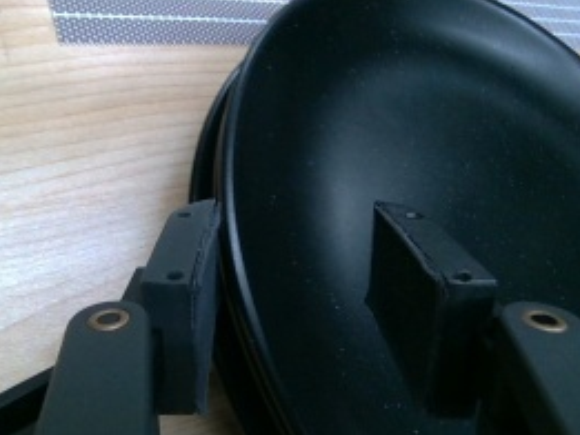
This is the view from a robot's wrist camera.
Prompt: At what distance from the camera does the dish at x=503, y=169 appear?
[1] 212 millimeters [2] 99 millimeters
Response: 1

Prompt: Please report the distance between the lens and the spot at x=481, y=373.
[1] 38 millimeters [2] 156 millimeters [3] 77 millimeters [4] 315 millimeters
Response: 3

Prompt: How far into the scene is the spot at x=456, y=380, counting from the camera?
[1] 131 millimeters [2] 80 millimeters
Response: 2

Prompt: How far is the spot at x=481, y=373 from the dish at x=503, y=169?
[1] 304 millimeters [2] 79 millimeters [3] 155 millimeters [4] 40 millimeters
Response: 3

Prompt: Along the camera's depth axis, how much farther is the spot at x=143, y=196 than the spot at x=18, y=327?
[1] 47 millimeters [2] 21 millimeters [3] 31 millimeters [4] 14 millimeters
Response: 3

